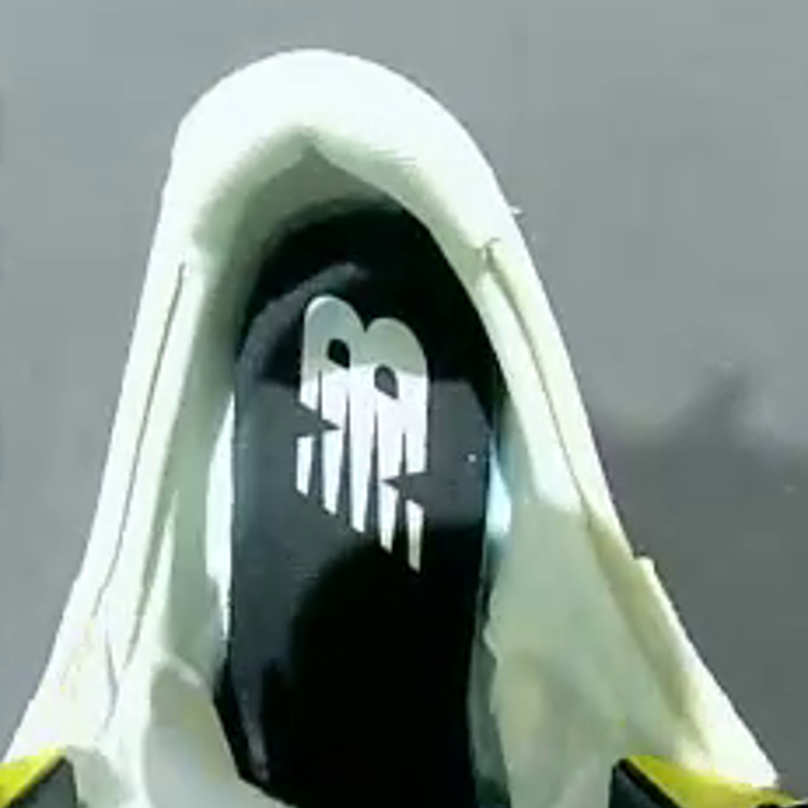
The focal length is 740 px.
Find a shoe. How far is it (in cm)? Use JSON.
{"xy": [369, 645], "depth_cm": 16.5}
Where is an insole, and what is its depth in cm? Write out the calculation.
Position in the image: (369, 365)
Opposite edges: (233, 522), (485, 530)
Span in pixels = sqrt((485 - 233)^2 + (530 - 522)^2) = 252 px
Actual span ≈ 5.8 cm
Distance = focal length * actual span / span in pixels = 740 * 5.8 / 252 = 17.0 cm
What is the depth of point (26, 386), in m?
0.215
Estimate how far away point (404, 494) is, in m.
0.164
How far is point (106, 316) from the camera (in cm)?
21.5
